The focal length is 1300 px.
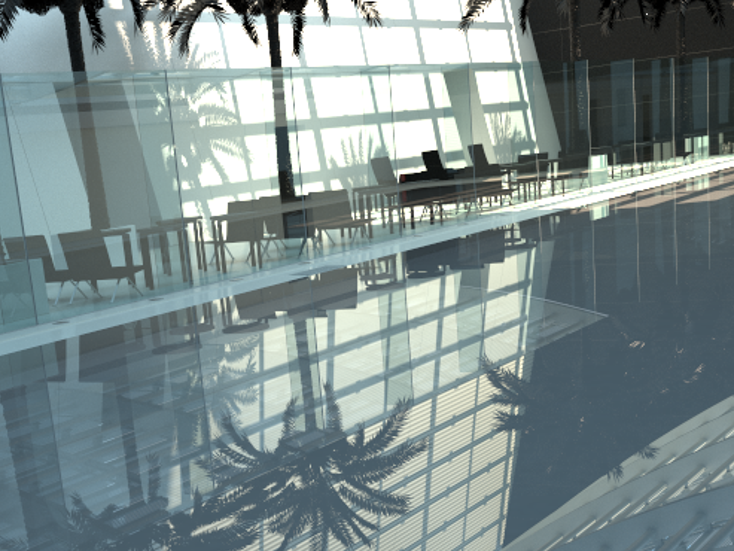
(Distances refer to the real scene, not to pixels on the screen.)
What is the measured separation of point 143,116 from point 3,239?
2.86m

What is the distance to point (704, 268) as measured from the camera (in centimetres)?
1360

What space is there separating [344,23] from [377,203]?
45.9ft

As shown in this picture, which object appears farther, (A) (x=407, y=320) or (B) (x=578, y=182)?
(B) (x=578, y=182)

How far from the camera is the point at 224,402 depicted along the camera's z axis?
8.72m

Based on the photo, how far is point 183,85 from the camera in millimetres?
16669

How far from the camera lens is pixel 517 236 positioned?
20.1 meters

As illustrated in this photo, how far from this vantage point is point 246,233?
17.7m

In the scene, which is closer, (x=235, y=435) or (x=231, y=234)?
(x=235, y=435)

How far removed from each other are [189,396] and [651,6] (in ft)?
116

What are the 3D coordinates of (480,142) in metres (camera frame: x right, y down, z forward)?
(1.95, -2.27, 24.13)

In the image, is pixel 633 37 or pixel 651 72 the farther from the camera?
pixel 633 37

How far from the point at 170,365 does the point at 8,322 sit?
387 cm

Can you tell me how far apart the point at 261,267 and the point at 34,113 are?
180 inches

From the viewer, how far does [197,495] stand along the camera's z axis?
629 centimetres

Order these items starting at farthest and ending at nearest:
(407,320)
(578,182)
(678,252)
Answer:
(578,182), (678,252), (407,320)

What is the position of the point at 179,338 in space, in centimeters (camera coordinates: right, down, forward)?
(-176, 58, 1224)

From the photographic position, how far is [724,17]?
41.0 metres

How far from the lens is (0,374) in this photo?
36.2 ft

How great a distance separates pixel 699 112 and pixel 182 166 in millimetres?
21811

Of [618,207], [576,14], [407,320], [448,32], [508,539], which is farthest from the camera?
[448,32]

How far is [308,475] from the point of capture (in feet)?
21.3

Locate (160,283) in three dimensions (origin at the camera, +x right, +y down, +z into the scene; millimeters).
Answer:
(-2542, 87, 16081)
